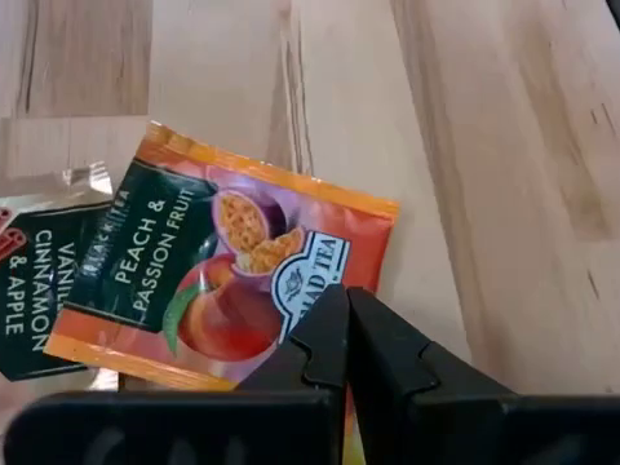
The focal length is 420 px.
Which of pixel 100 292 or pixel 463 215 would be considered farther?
pixel 463 215

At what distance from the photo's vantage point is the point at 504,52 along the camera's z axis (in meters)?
0.156

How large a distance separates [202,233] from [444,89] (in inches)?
3.83

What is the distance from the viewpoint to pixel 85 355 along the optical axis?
0.099m

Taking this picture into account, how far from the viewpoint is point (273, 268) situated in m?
0.111

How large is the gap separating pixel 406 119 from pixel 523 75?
5.2 cm

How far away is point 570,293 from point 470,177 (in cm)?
4.6

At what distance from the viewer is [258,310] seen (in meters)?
0.107

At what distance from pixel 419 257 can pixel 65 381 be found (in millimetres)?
97

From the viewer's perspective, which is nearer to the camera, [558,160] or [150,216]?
[150,216]

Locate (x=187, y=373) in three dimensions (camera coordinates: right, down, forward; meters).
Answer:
(-0.029, 0.034, 0.100)

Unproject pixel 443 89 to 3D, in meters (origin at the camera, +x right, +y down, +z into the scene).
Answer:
(0.047, -0.050, 0.146)

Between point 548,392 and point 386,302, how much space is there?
50mm

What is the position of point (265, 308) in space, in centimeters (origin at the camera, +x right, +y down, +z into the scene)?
(-1.1, 1.9, 10.7)

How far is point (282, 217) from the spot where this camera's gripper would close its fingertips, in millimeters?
31

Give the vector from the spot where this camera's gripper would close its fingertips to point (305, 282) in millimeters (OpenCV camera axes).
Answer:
(-12, -7, 2)

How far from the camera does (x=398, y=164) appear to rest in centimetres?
13.3

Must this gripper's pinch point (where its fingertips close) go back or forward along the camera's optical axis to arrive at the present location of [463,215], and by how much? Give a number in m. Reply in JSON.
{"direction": "forward", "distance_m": 0.019}

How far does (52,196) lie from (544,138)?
0.513 ft

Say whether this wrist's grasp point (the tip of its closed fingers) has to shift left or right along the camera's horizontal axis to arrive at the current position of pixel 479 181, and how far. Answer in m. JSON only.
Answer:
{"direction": "right", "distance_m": 0.043}

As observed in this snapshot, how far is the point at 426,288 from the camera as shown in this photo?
0.118m

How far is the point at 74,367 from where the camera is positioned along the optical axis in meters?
0.099

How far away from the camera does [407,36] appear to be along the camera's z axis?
6.05 inches

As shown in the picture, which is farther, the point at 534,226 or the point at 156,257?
the point at 534,226

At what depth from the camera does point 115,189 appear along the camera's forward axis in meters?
0.120
